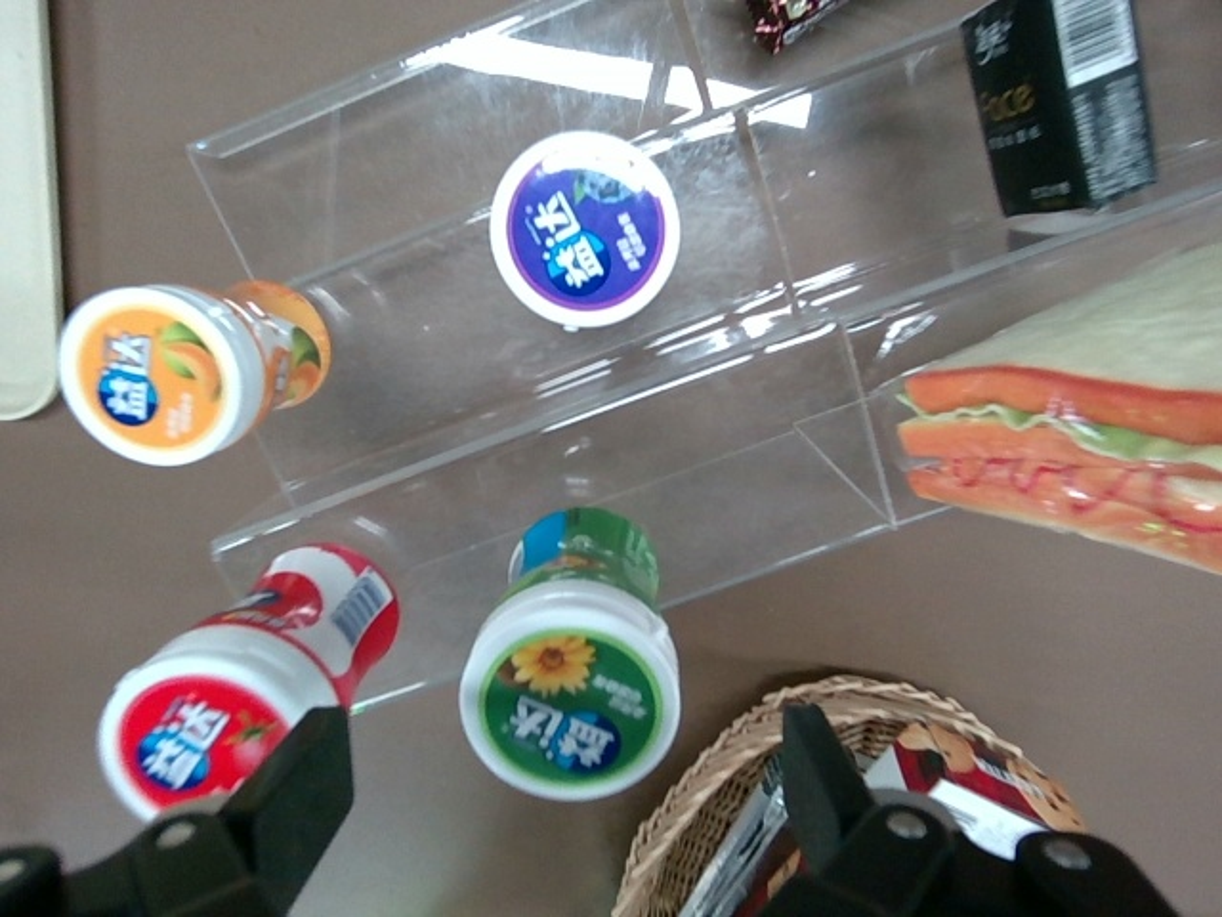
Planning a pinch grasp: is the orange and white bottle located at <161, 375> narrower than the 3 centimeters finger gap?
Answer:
No
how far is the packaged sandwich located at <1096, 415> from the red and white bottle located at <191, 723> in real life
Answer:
Roughly 23.7 centimeters
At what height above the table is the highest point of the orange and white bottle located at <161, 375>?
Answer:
Roughly 17.2 centimeters
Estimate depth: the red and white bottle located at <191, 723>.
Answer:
Roughly 18.3 centimeters
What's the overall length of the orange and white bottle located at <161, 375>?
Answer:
Roughly 9.1 centimeters
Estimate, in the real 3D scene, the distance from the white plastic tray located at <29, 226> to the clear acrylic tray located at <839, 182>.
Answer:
Roughly 41.2 centimeters
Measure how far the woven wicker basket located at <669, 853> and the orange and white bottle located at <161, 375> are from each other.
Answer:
Roughly 35.3 centimeters
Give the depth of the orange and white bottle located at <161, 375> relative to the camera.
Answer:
Roughly 22.1 centimeters
